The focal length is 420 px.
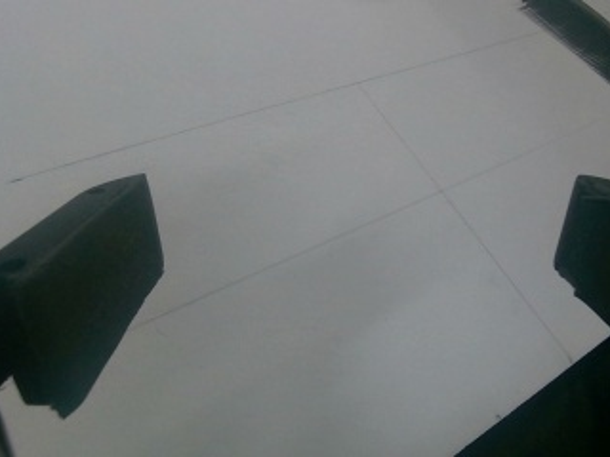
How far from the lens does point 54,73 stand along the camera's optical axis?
23.8 cm

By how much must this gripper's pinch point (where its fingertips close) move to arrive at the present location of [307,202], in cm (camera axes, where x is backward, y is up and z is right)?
(-11.0, 0.9, -1.0)

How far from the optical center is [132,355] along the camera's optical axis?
0.17 meters

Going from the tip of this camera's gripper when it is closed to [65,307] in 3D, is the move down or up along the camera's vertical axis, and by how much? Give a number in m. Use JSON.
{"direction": "down", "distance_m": 0.016}

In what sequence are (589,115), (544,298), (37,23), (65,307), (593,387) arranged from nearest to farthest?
(65,307), (593,387), (544,298), (37,23), (589,115)

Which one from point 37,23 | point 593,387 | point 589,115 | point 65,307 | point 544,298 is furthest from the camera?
point 589,115

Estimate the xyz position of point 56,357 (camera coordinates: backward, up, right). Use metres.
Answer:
(-0.063, -0.019, -0.036)

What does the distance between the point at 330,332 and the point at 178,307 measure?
67mm

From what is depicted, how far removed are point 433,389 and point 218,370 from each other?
0.302 feet

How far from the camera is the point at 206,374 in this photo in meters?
0.17

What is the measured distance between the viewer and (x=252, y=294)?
0.618ft

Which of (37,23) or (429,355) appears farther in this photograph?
(37,23)

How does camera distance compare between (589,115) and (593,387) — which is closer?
(593,387)

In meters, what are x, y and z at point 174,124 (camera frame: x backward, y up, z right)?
(-0.232, 0.057, -0.071)

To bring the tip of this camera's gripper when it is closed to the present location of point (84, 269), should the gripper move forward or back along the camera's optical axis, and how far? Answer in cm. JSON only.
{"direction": "back", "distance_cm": 3.9}

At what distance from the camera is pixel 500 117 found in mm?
268

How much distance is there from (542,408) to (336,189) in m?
0.14

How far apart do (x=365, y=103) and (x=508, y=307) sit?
14.6cm

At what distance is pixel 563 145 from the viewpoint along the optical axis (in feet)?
0.86

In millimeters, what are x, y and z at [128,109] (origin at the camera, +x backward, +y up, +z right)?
(-232, 65, -96)

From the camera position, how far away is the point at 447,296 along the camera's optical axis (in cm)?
20.0

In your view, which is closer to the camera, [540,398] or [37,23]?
[540,398]

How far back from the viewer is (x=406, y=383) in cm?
17.6

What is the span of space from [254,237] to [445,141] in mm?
134

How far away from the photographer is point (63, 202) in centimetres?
19.7

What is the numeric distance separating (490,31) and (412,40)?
72mm

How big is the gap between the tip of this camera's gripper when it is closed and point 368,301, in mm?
96
